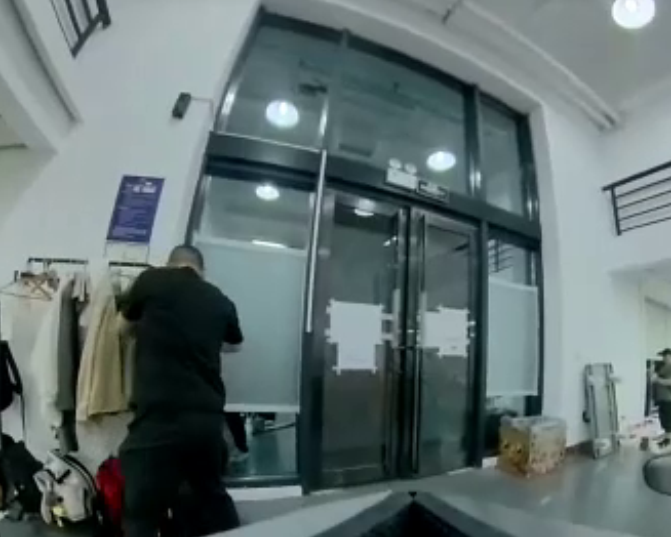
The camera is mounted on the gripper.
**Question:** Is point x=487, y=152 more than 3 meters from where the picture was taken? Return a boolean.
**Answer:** true

